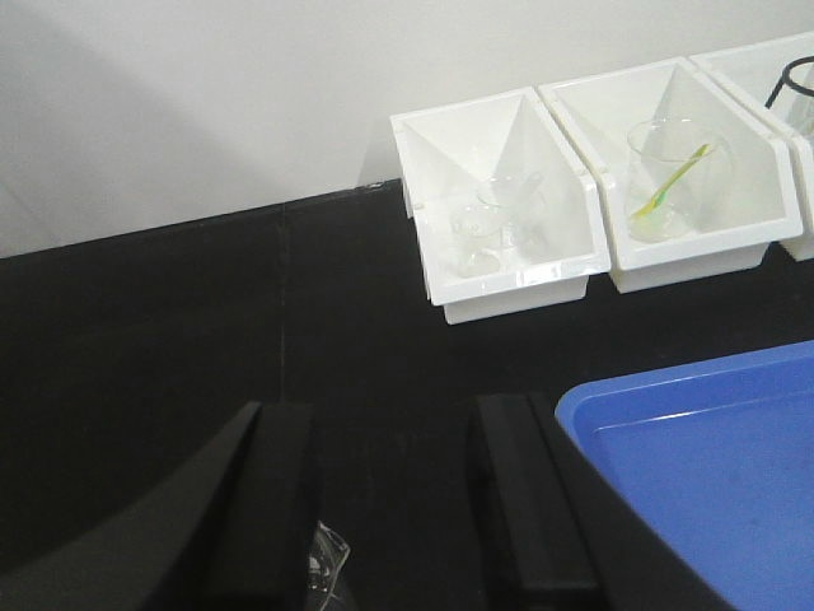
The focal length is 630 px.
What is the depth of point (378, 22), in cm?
64.9
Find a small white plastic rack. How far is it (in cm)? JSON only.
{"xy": [462, 145], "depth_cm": 67.9}
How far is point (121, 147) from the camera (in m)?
0.706
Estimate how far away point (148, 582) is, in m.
0.065
